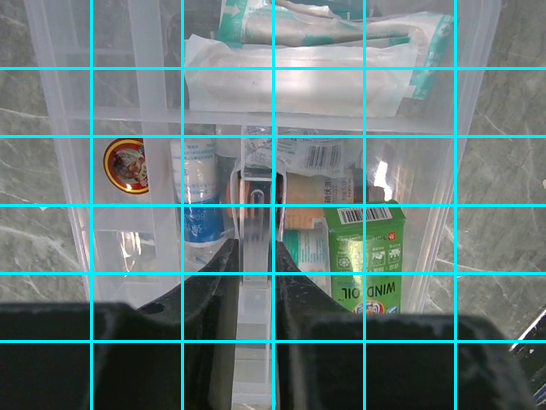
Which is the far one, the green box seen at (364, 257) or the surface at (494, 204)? Between the surface at (494, 204) and the green box seen at (364, 257), the one that lies farther from the camera is the surface at (494, 204).
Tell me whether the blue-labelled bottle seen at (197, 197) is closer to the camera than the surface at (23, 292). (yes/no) yes
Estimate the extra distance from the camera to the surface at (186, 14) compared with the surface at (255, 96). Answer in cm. The surface at (186, 14) is farther from the camera than the surface at (255, 96) by 8.7 centimeters.
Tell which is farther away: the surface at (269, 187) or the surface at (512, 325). Between the surface at (269, 187) and the surface at (512, 325), the more distant from the lens is the surface at (512, 325).
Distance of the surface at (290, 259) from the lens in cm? From where the picture was taken, the surface at (290, 259) is about 11.6 centimeters away.
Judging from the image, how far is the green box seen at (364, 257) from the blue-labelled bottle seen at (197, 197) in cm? The green box seen at (364, 257) and the blue-labelled bottle seen at (197, 197) sit about 13.7 centimeters from each other.
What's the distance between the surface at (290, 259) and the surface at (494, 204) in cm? distance from the surface at (290, 259) to the surface at (494, 204) is roughly 23.2 centimeters
